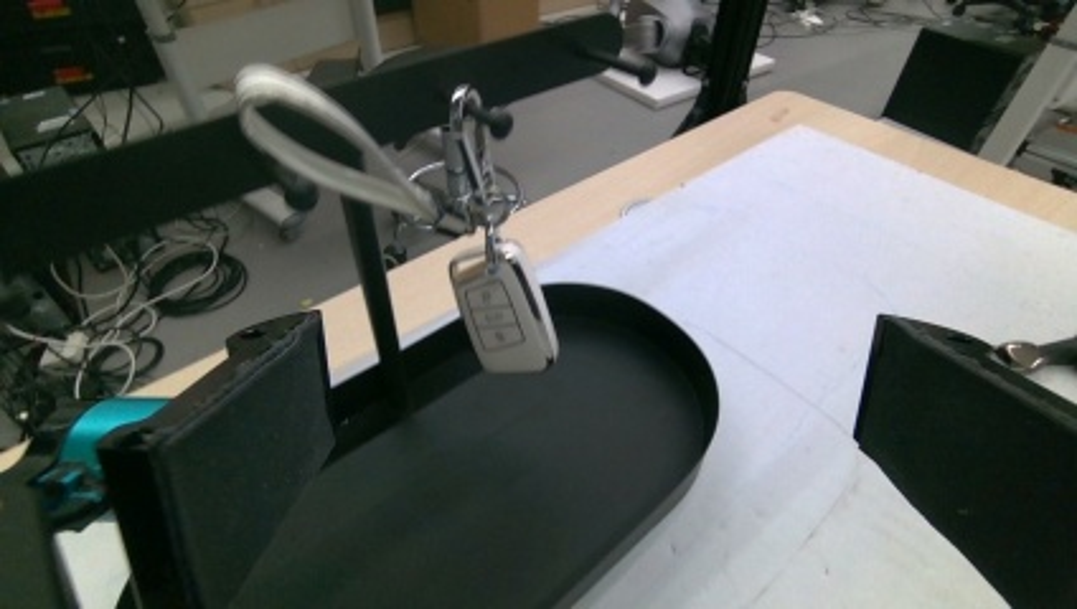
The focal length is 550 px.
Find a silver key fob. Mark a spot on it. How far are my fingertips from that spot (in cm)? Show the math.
Where the fingertips would meet: pixel (585, 341), depth ~ 11.4 cm
Silver key fob: pixel (499, 293), depth ~ 23.8 cm
Forward = object depth - fingertip depth = 23.8 - 11.4 = 12.4 cm
Right of the fingertips ~ -2.7 cm
Down from the fingertips ~ -1.2 cm
Distance = sqrt(forward**2 + right**2 + down**2) = sqrt(12.4**2 + (-2.7)**2 + (-1.2)**2) = 12.7 cm
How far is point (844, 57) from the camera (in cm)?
233.8
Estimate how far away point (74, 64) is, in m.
2.040
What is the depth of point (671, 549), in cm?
26.2
